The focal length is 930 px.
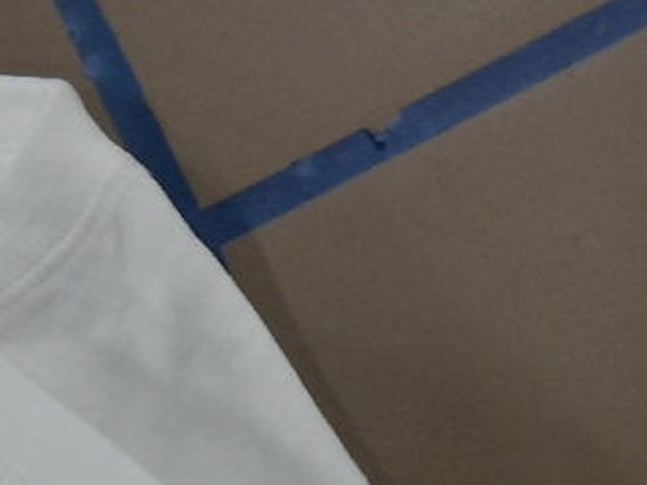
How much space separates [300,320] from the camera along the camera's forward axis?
0.215 meters

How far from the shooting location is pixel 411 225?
0.216 m

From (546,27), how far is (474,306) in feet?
0.224

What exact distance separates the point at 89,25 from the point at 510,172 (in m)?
0.109

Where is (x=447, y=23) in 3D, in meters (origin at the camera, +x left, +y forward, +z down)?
(-0.030, 0.224, -0.052)

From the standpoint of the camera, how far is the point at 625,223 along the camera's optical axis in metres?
0.207

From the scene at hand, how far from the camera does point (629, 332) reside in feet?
0.662

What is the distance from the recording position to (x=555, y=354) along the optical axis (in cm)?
20.4

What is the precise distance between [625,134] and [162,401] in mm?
121

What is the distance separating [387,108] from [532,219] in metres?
0.043

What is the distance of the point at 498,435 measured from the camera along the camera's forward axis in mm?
202

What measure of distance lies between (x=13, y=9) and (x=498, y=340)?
0.144 m

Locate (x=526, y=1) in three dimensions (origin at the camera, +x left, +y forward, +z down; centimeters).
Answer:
(-4.8, 22.1, -5.7)

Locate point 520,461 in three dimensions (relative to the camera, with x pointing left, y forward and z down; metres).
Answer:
(-0.043, 0.200, 0.048)

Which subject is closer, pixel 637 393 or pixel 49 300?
pixel 637 393

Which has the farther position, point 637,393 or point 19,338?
point 19,338

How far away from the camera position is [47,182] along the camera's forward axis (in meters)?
0.225

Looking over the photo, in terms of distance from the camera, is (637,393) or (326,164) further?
(326,164)

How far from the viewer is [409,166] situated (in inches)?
8.62

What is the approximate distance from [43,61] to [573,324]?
0.142 metres

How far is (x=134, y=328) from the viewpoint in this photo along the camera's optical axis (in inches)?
8.53
